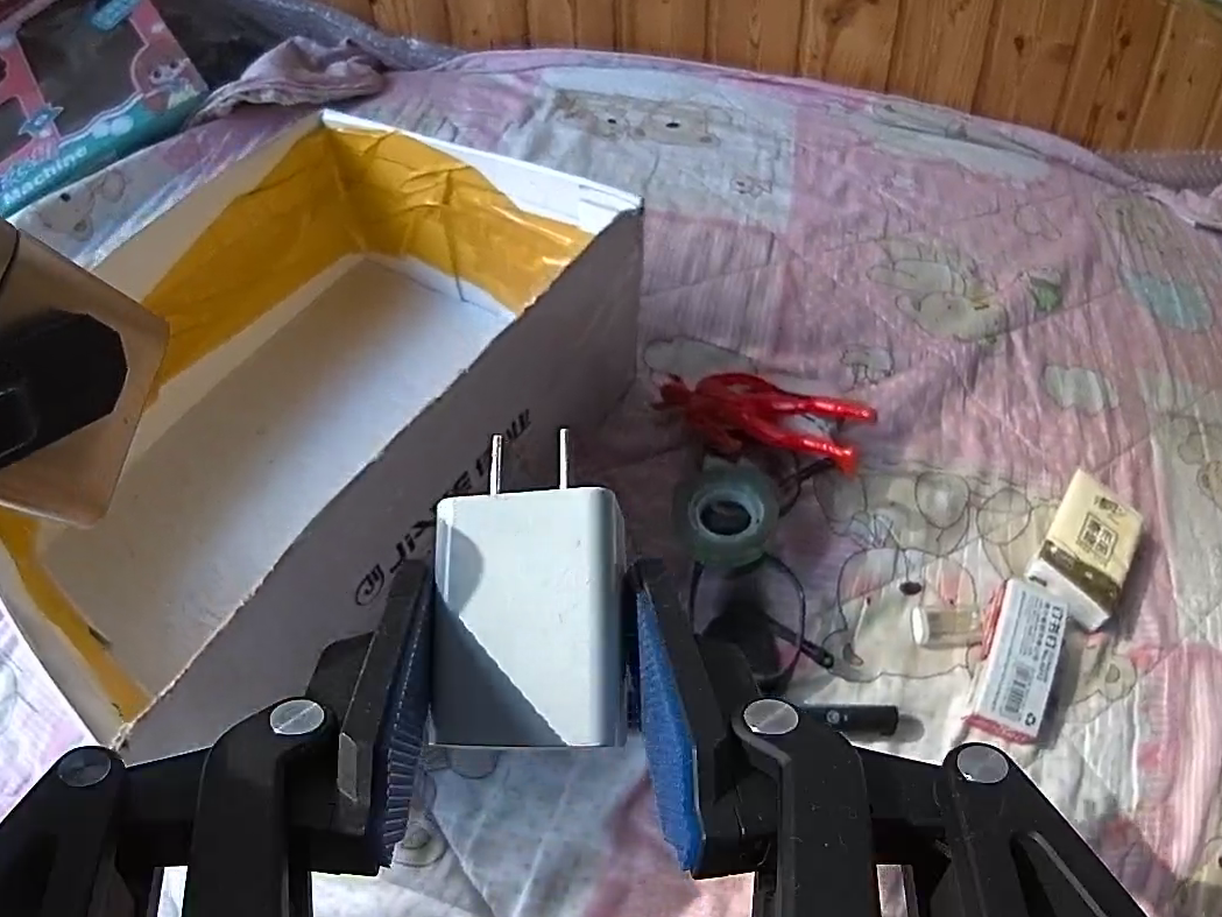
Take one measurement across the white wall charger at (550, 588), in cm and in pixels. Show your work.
Actual size: about 2.9 cm
Edges: (437, 588), (620, 588)
Apparent size = 620 - 437 = 183 px
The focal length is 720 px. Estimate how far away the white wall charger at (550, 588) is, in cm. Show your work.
Depth = focal length * actual size / apparent size = 720 * 2.9 / 183 = 11.4 cm
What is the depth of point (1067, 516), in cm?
28.7
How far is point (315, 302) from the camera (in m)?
0.473
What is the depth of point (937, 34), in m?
0.529
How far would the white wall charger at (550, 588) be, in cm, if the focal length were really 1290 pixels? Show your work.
Depth = focal length * actual size / apparent size = 1290 * 2.9 / 183 = 20.4 cm
